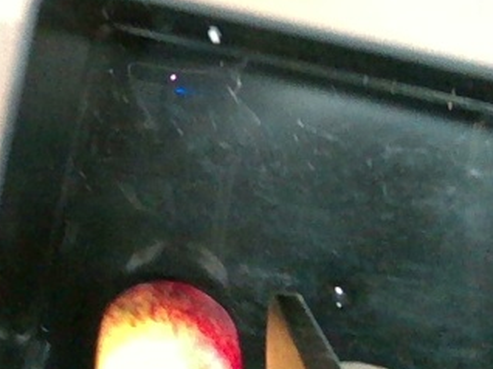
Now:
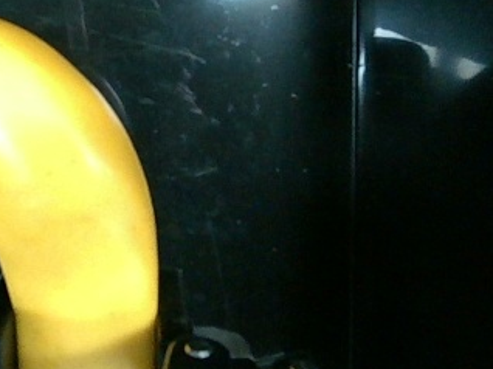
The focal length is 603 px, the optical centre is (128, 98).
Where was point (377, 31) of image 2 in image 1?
out of view
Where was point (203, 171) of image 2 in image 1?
out of view
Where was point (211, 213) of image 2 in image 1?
out of view
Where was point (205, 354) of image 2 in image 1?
on the gripper
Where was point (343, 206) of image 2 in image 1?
out of view
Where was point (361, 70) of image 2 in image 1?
out of view
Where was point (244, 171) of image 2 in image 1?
out of view
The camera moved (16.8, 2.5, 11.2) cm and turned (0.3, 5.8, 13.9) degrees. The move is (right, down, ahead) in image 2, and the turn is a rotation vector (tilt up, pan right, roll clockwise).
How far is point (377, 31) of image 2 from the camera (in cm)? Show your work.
In image 1: out of view, so can't triangulate
Depth ≈ 18.5 cm
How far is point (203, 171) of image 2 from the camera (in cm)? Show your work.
In image 1: out of view, so can't triangulate
Depth ≈ 19.7 cm
